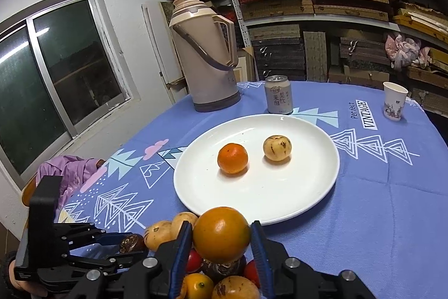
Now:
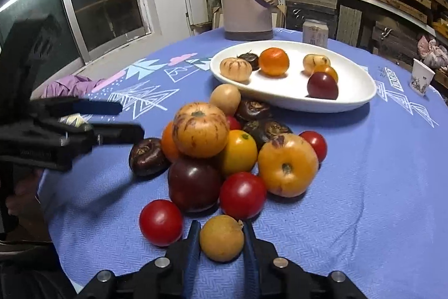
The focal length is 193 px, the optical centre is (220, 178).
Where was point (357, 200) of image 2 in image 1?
out of view
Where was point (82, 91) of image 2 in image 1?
[73, 172]
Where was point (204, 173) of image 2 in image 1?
out of view
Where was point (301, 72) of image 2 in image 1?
[264, 158]
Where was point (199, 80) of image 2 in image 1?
[170, 186]
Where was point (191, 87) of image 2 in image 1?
[163, 197]
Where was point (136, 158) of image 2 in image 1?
hidden
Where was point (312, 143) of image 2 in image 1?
hidden
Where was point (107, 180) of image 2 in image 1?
hidden
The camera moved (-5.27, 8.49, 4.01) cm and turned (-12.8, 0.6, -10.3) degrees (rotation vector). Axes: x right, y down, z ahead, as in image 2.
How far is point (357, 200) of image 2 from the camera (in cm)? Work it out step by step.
Match in image 1: out of view, so can't triangulate
Depth by eye ~ 12.8 cm
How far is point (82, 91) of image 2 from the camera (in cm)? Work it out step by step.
Match in image 1: (73, 172)
Lens distortion: too large to triangulate
Depth by eye ~ 65.8 cm
